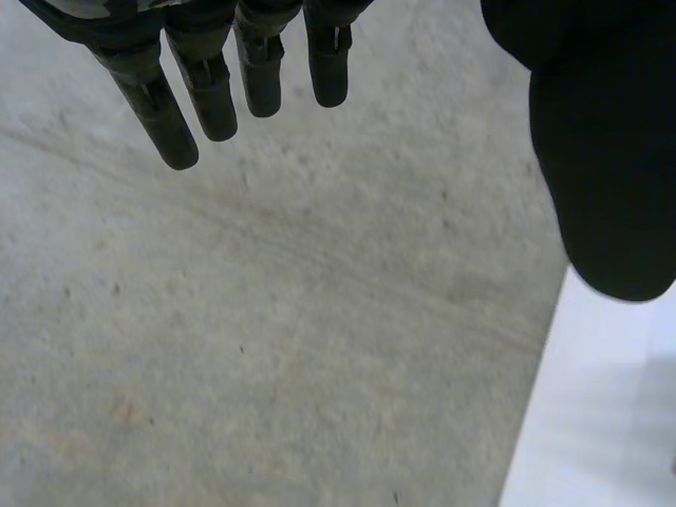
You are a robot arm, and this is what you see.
the rough grey concrete wall seen at (264, 316) depth value: 0.486 meters
the spot at pixel (390, 362) or the spot at pixel (67, 106) in front: the spot at pixel (390, 362)
the spot at pixel (361, 32) depth value: 0.596 meters
depth reading for the spot at pixel (226, 363): 0.471 meters
the spot at pixel (106, 99) depth value: 0.570 meters
the spot at pixel (88, 338) camera range: 0.480 meters
